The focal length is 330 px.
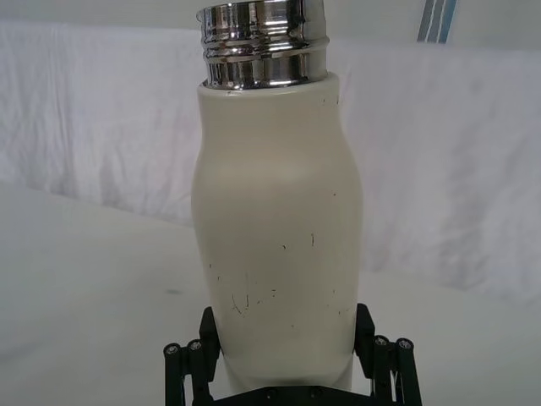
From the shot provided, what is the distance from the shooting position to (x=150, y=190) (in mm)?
633

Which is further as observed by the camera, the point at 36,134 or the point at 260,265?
the point at 36,134

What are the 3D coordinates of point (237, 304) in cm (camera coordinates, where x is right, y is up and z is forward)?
(-1.5, -4.0, 13.7)

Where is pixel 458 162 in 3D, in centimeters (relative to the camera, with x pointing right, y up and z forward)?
(25.7, 6.3, 45.9)

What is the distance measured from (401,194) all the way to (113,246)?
0.434 m

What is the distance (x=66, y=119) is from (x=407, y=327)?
69.0cm

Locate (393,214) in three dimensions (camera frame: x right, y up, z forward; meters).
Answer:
(0.183, -0.009, 0.508)

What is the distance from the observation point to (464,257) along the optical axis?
498mm

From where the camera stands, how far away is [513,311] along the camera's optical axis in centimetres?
42.5

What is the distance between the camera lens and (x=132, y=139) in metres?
0.611

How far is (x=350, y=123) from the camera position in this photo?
482 millimetres

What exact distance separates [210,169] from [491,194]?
47.1 centimetres

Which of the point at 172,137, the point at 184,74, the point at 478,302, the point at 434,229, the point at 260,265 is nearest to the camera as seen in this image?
the point at 260,265

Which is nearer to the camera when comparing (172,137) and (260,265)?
(260,265)

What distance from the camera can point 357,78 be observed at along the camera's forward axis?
0.463m

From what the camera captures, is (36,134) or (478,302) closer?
(478,302)

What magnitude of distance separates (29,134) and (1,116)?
74 millimetres

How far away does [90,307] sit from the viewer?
1.193ft

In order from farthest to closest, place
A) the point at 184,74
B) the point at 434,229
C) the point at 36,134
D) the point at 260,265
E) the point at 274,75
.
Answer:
the point at 36,134, the point at 184,74, the point at 434,229, the point at 260,265, the point at 274,75

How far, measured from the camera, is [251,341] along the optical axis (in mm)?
142

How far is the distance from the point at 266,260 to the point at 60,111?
2.278ft

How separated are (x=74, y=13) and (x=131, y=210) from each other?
15.19 inches

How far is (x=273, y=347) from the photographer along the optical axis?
0.461 feet
